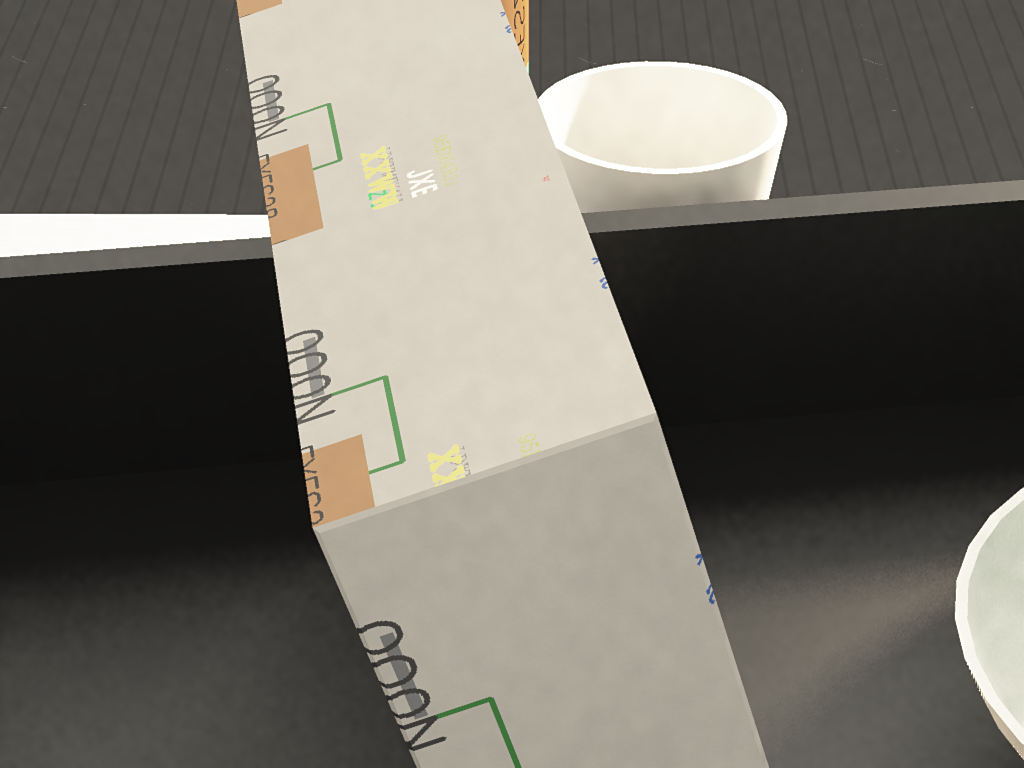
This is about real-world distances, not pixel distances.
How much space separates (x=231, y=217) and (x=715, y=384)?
0.220m

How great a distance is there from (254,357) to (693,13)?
2405 millimetres

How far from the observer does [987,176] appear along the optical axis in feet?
8.770

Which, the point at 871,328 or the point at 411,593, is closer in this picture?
the point at 411,593

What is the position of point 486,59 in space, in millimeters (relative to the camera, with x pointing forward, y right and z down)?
(482, -5, -66)

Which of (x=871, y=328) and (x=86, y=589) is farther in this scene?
(x=871, y=328)

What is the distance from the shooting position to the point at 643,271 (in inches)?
28.39

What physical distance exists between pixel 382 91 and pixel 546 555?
0.459 feet

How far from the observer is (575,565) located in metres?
0.380

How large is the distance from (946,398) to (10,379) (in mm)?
293

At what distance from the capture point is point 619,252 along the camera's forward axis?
0.716 meters

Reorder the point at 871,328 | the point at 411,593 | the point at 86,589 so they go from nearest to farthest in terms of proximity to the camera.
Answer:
the point at 411,593, the point at 86,589, the point at 871,328

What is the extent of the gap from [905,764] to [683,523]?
26.2 cm

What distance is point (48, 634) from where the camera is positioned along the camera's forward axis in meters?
0.665

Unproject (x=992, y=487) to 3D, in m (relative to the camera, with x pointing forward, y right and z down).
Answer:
(0.725, 0.146, 0.031)

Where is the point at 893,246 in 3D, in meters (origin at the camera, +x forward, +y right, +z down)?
(0.730, 0.117, -0.042)

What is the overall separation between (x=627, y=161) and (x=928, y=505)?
0.172 meters

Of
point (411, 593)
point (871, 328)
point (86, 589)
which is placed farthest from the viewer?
point (871, 328)

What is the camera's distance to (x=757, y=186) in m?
0.758

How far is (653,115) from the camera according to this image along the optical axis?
31.89 inches

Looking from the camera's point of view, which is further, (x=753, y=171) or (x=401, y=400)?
(x=753, y=171)

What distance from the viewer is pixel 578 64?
292.5 centimetres

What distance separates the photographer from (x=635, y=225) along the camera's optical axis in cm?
71.5
